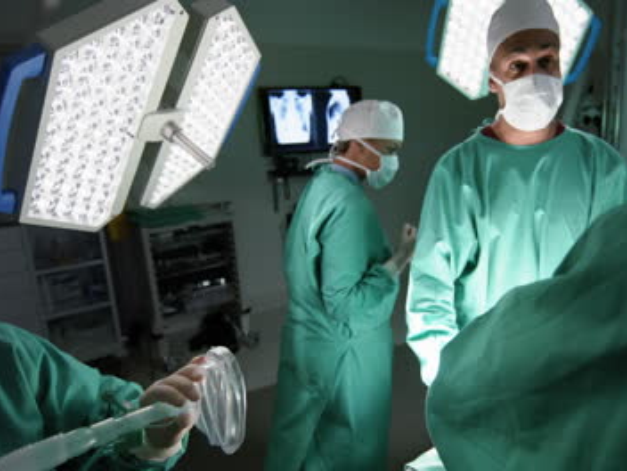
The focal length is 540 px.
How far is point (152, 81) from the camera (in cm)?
70.8
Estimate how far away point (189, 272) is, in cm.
281.9
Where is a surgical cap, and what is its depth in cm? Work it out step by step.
Location: (371, 122)
Edge pixels: (339, 125), (403, 120)
Size in the image = sqrt((403 - 339)**2 + (125 - 120)**2) = 64 px
Real size ~ 20.0 cm
Distance = focal length * real size / size in the image = 540 * 20.0 / 64 = 168.8 cm
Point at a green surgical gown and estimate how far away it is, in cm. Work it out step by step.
Location: (503, 225)
Edge pixels: (408, 314), (597, 138)
Size in the image = sqrt((597 - 408)**2 + (314 - 138)**2) = 258 px
Real size ~ 55.0 cm
Distance = focal length * real size / size in the image = 540 * 55.0 / 258 = 115.1 cm
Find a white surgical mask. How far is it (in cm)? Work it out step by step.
Location: (531, 100)
Edge pixels: (497, 115), (561, 90)
Size in the image = sqrt((561 - 497)**2 + (115 - 90)**2) = 69 px
Real size ~ 14.6 cm
Distance = focal length * real size / size in the image = 540 * 14.6 / 69 = 114.3 cm
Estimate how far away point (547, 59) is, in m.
1.15
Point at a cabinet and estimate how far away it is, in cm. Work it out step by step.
Location: (179, 275)
Edge pixels: (175, 364), (180, 207)
Size in the image = sqrt((180 - 175)**2 + (364 - 207)**2) = 157 px
Real size ~ 81.7 cm
Distance = focal length * real size / size in the image = 540 * 81.7 / 157 = 281.0 cm
